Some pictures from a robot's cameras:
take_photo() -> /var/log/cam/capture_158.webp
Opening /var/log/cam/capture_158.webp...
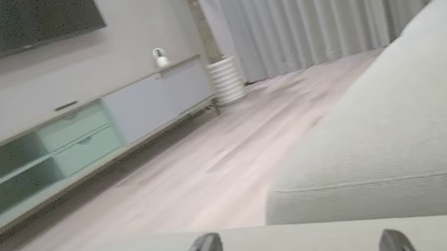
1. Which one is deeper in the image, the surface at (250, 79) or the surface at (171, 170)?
The surface at (250, 79).
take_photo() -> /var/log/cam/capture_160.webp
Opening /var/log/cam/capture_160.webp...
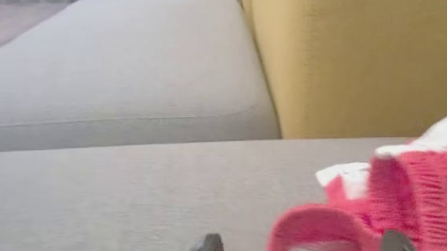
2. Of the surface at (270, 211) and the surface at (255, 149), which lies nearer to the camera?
The surface at (270, 211).
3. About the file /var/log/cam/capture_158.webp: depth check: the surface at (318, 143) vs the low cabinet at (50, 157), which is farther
The low cabinet at (50, 157).
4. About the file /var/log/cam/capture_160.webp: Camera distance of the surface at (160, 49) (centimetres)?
82 cm.
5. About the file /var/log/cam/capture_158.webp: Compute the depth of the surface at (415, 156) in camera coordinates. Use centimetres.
47 cm.
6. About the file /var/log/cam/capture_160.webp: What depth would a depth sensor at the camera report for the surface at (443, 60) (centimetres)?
50 cm.
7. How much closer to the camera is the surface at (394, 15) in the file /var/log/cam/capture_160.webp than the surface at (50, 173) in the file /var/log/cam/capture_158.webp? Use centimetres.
184 cm.
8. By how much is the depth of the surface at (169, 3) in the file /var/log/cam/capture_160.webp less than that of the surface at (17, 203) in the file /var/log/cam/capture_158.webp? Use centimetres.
85 cm.
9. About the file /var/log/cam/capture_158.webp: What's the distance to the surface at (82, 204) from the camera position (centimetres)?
237 cm.
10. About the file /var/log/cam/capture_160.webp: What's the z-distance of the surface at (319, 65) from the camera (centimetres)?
53 cm.
